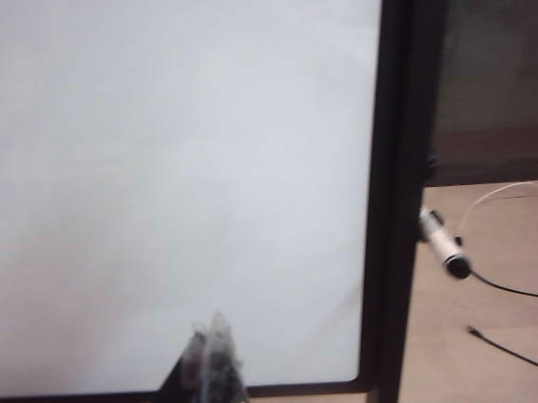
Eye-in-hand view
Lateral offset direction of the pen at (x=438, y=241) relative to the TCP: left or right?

right

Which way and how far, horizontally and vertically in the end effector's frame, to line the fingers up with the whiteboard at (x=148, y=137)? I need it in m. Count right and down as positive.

[-0.067, 0.057]

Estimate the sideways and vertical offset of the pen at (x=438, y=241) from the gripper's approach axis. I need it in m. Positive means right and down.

[0.138, 0.117]

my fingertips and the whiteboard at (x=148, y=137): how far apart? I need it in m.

0.230

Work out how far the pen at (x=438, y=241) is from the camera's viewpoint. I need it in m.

0.302

